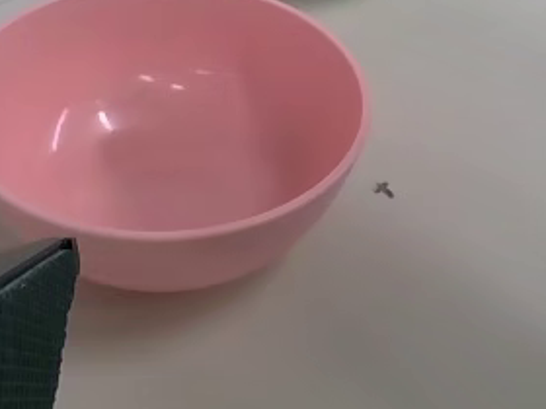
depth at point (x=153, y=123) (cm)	29.2
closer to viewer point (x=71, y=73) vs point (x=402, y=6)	point (x=71, y=73)
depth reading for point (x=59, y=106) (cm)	28.1
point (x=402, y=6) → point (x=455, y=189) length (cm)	13.4
